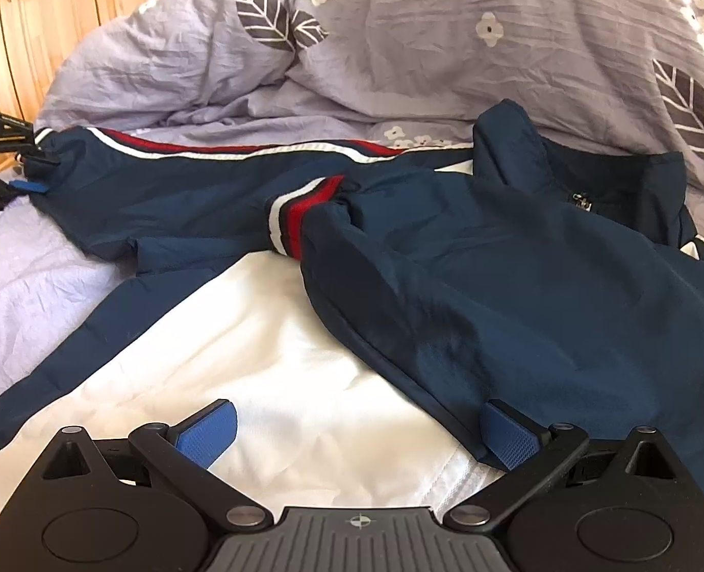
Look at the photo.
Which is the more distant of the spot at pixel (630, 146) and the spot at pixel (174, 404)? Reply in plain English. Answer: The spot at pixel (630, 146) is the farther one.
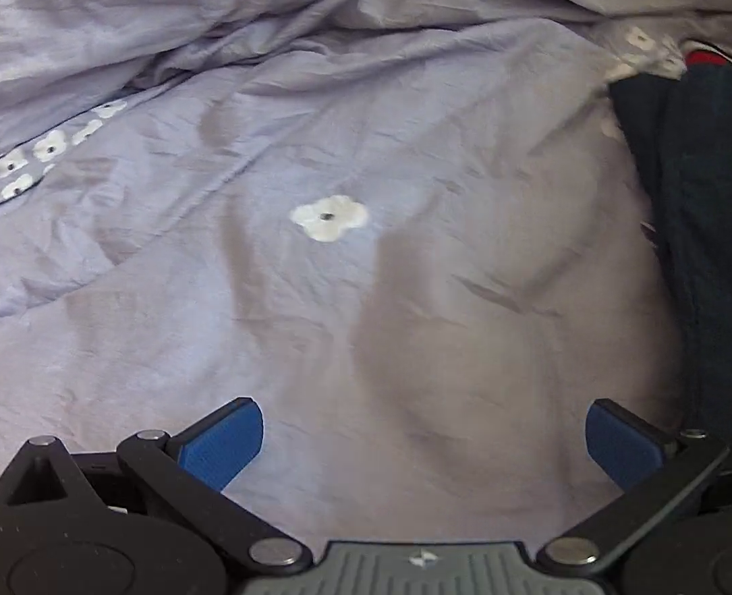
Which is the more distant of the spot at pixel (25, 124) and the spot at pixel (155, 338)? Reply in plain English. Answer: The spot at pixel (25, 124) is the farther one.
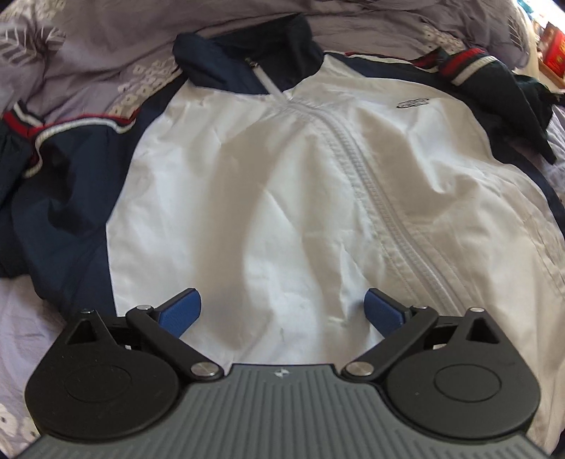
Which is the more distant of the spot at pixel (83, 219) and the spot at pixel (343, 285)? Reply in plain English. Answer: The spot at pixel (83, 219) is the farther one.
